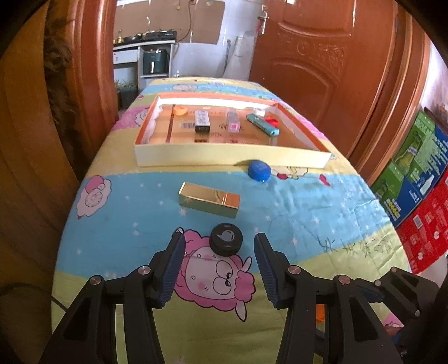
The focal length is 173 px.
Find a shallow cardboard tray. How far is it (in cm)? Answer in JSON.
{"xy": [229, 162], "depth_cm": 22.8}
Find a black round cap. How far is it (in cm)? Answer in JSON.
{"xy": [226, 243], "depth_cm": 14.4}
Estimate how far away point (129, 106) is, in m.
1.52
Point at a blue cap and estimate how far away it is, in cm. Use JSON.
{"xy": [259, 170], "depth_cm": 21.4}
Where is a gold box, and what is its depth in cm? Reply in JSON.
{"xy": [209, 202], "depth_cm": 16.6}
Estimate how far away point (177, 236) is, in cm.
10.9
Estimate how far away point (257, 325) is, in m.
0.11
